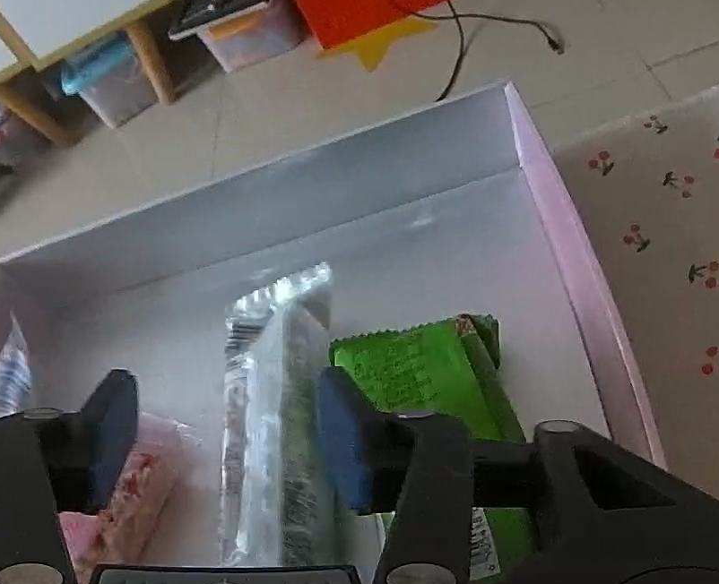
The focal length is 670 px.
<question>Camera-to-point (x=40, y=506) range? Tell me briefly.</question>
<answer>Its depth is about 2.6 in.</answer>
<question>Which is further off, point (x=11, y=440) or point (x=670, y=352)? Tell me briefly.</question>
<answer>Point (x=670, y=352) is farther.</answer>
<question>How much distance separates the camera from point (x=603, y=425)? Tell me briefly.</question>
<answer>Estimated at 7.9 in.</answer>
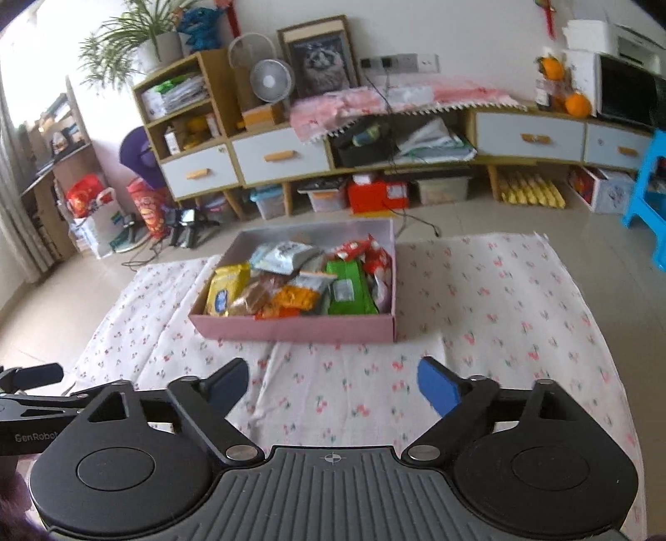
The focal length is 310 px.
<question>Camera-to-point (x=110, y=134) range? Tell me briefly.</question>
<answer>Its depth is about 52.9 in.</answer>
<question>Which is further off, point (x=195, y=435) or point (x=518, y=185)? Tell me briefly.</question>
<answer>Point (x=518, y=185) is farther.</answer>
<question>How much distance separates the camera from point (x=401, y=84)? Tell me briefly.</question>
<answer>Estimated at 39.0 in.</answer>
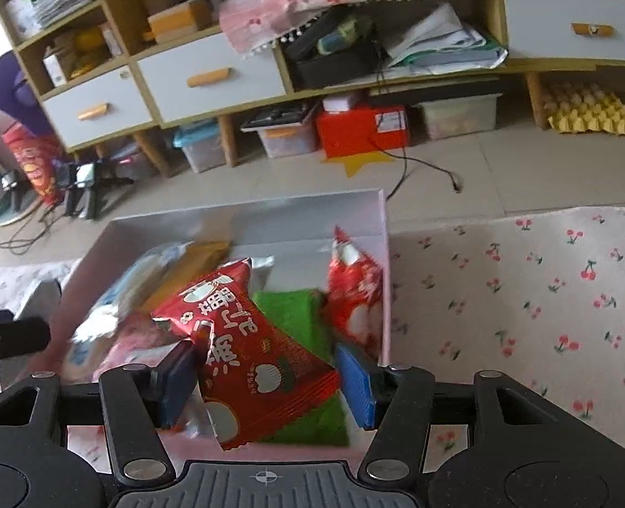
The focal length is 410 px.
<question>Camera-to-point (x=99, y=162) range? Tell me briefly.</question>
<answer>Its depth is about 45.5 in.</answer>
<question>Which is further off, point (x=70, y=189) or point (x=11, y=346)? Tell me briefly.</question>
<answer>Point (x=70, y=189) is farther.</answer>
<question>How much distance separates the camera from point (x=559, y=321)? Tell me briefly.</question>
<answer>Estimated at 9.3 in.</answer>
